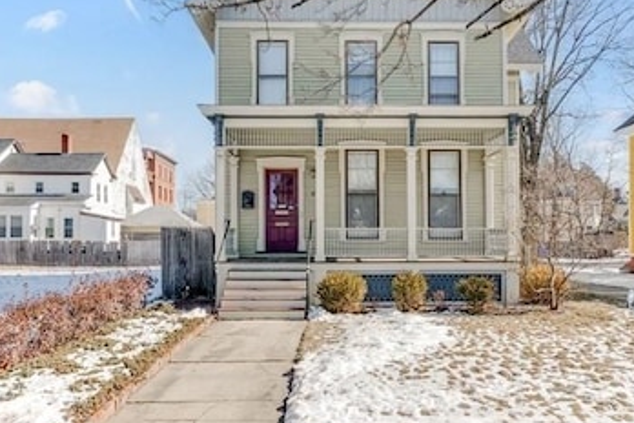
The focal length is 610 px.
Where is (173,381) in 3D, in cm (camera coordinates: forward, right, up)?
(721, -167, -200)

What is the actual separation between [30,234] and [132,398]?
3508 centimetres

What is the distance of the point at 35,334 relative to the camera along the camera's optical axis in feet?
25.7

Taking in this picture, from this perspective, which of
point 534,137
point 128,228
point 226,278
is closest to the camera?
point 226,278

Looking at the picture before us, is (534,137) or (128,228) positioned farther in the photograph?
(128,228)

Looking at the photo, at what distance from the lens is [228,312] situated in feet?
39.1

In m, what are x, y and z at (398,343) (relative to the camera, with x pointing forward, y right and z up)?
(8.60, 1.15, -1.86)

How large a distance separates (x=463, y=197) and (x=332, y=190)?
3.24 metres

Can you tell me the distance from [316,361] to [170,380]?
1.77m

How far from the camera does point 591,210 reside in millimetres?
16338

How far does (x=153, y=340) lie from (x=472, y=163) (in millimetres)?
9356

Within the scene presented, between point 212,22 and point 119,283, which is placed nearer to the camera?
point 119,283

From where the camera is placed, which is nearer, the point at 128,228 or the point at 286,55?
the point at 286,55

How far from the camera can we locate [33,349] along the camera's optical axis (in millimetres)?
7681

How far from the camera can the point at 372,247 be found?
46.3ft

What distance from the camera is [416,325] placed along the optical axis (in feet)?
33.2

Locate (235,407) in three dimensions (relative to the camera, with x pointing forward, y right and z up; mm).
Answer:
(6215, -818, -1986)

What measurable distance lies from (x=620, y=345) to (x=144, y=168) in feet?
171

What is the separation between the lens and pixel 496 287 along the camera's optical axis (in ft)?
43.4

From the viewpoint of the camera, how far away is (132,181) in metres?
50.9

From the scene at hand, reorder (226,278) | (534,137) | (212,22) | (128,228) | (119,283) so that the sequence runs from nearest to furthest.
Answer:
1. (119,283)
2. (226,278)
3. (212,22)
4. (534,137)
5. (128,228)

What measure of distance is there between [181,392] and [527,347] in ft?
15.5

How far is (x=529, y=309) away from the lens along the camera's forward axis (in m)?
12.3
